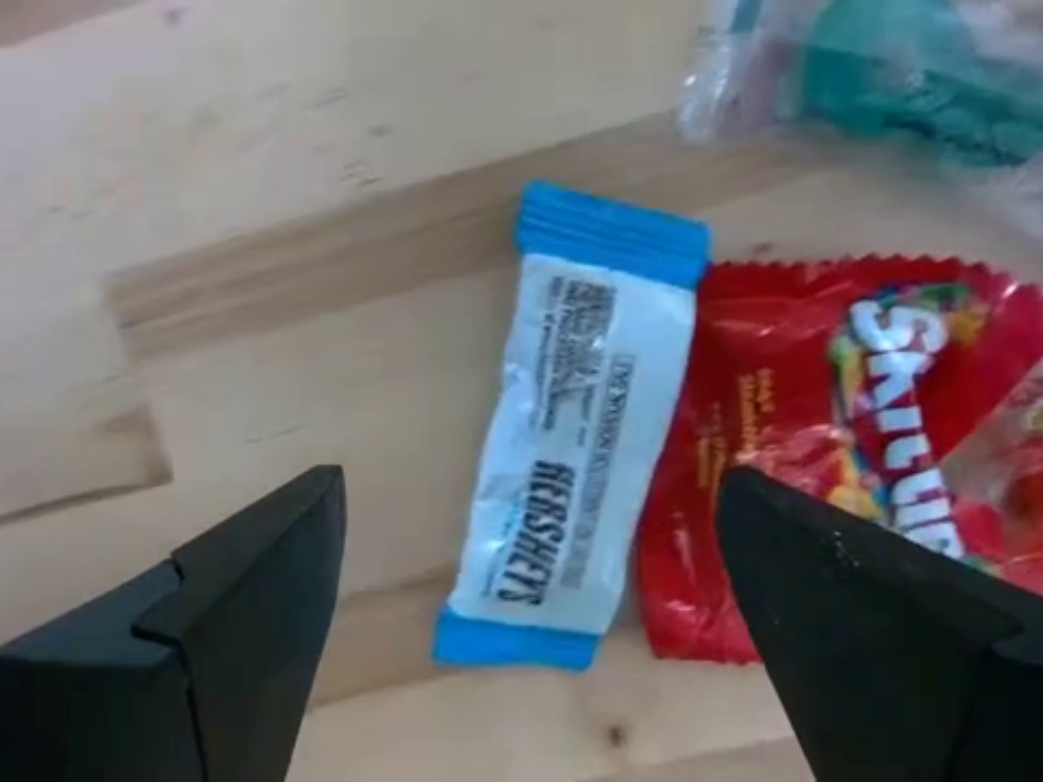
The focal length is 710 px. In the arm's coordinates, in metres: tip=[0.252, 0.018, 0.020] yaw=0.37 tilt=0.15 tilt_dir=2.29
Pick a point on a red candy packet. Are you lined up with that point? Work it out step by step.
Red candy packet: pixel (861, 355)
Going straight down, the gripper lands at: (547, 465)
Error right in the image ≈ 0.055 m
Error up in the image ≈ 0.020 m
Image right, in the arm's axes = (cos(yaw), sin(yaw)) = (cos(0.37), sin(0.37)) = (0.932, 0.362)
Image up, in the arm's axes = (-sin(yaw), cos(yaw)) = (-0.362, 0.932)
Move = error right × image right + error up × image up = 0.055 × (0.932, 0.362) + 0.020 × (-0.362, 0.932) = (0.044, 0.039) m
Target = tip + move = (0.252, 0.018) + (0.044, 0.039) = (0.296, 0.057) m
Distance to move = √(0.044² + 0.039²) = 0.059 m
Lined up (within 0.02 m)? 0.059 ≥ 0.02, so no
